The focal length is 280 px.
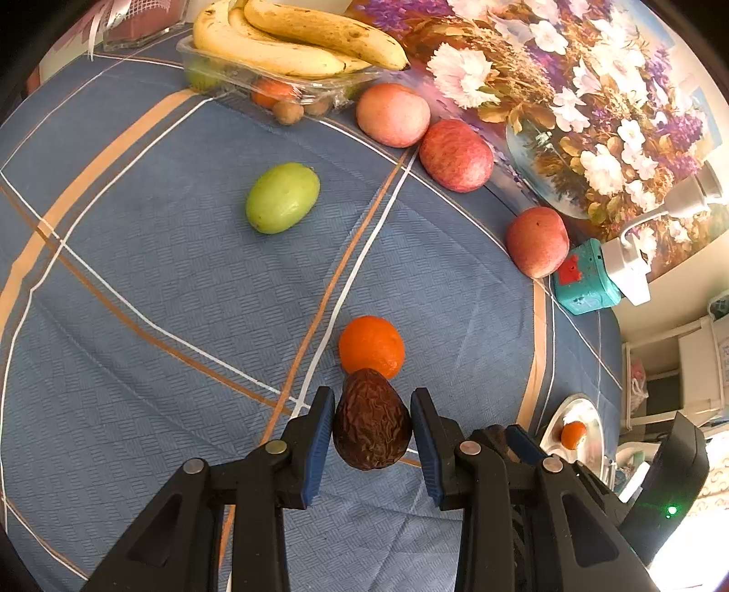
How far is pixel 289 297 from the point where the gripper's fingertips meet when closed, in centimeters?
7.4

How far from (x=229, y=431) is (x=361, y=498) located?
8.9cm

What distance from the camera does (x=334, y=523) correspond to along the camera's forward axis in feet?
0.45

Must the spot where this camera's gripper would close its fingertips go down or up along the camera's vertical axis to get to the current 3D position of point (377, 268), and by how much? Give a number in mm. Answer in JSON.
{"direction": "up", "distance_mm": 70}

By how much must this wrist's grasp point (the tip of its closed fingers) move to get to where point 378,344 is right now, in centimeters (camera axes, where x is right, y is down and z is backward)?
(0.6, -2.2, -1.6)

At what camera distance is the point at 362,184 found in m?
0.21

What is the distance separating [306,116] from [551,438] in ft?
1.35

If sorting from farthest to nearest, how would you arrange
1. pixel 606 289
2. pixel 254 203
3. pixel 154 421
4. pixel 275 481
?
1. pixel 606 289
2. pixel 254 203
3. pixel 154 421
4. pixel 275 481

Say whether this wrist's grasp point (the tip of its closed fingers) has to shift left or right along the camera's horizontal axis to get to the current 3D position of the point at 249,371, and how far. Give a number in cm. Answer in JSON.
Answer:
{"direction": "left", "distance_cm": 6.5}

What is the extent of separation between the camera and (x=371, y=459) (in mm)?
99

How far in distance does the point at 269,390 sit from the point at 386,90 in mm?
257

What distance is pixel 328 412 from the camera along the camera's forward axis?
0.10 meters

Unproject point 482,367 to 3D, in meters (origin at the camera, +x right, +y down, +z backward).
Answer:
(0.093, 0.039, -0.213)

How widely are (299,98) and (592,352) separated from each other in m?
0.50

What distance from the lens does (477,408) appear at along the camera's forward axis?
0.663 ft

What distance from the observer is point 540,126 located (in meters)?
0.21

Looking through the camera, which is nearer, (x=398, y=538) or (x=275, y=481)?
(x=275, y=481)

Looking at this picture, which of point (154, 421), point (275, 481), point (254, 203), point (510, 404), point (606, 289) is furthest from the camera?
point (606, 289)

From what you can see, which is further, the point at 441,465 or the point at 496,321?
the point at 496,321

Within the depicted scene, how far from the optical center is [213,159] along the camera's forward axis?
0.16m

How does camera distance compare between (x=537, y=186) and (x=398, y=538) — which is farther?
(x=537, y=186)

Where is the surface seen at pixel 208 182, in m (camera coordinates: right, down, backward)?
(-0.110, -0.094, -0.152)

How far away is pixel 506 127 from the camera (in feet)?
0.75

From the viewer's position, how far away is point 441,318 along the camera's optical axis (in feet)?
0.67

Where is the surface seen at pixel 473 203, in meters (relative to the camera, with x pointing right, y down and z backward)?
(0.114, -0.127, -0.271)

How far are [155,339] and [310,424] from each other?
0.10 meters
